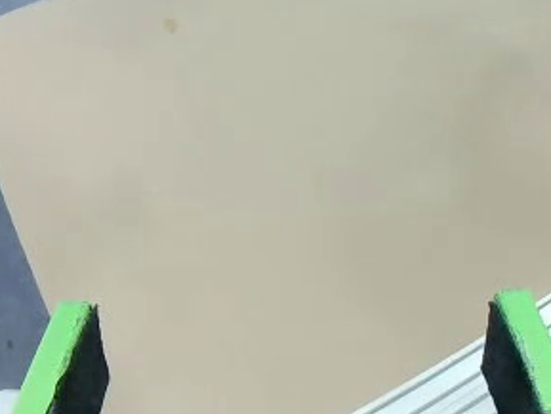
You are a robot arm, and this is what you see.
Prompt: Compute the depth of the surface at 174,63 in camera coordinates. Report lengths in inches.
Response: 31.5 inches

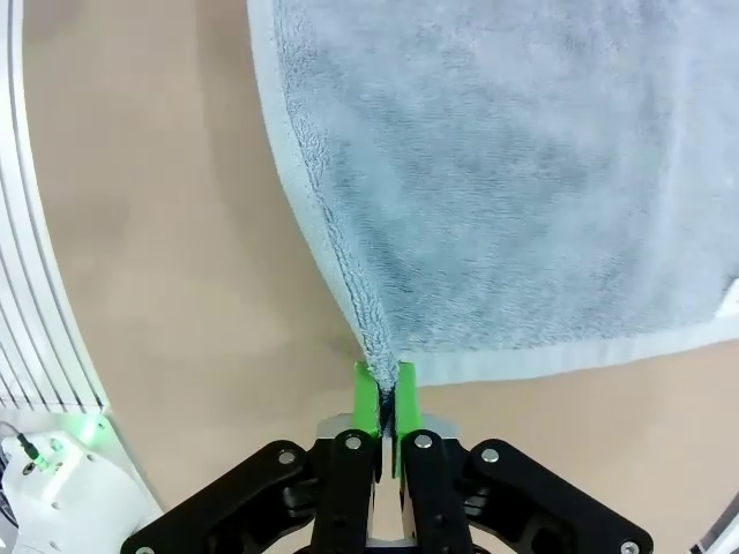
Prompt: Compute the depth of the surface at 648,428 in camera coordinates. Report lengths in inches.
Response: 8.9 inches

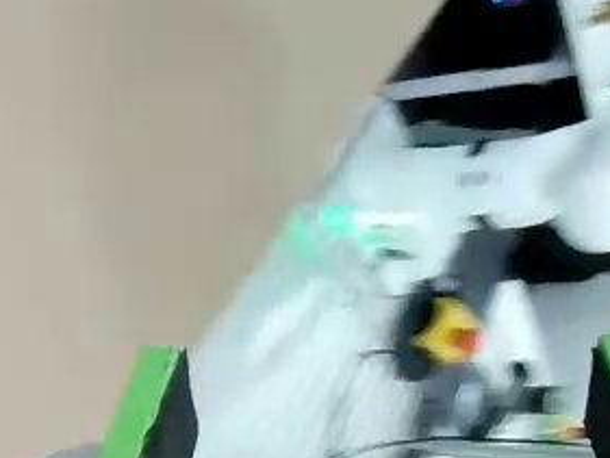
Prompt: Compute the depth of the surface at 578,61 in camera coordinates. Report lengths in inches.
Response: 77.0 inches

